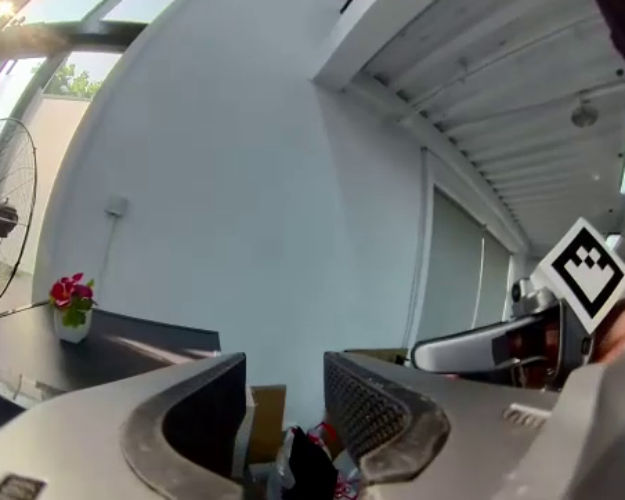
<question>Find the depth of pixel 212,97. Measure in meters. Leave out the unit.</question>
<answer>0.905</answer>
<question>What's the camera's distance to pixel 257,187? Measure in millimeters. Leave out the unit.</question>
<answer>1012</answer>
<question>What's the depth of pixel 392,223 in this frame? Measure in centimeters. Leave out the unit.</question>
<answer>146.0</answer>
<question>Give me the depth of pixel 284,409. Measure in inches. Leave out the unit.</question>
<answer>38.4</answer>
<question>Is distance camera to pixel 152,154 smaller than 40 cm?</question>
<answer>no</answer>
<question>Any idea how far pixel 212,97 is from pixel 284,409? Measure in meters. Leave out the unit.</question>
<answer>1.769</answer>
